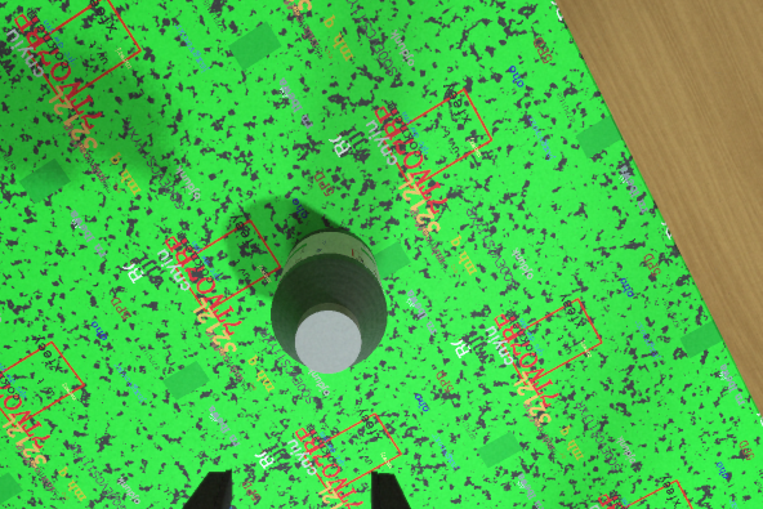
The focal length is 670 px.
How far must the end effector move forward until its tips are level with the bottle, in centimetres? 14.4
Give the vertical distance between the gripper's pointing direction and the bottle in the hand-mounted camera view. I need it in centimetres. Positive means down. -0.3
How much more must the gripper move forward for its fingers to be level with pixel x=572, y=442, in centimetres? 26.0
Right or left: which way to slide the gripper toward pixel x=572, y=442? right
How far do I shift left or right to line up with the bottle, in centimetres? Count right as positive. +0.4
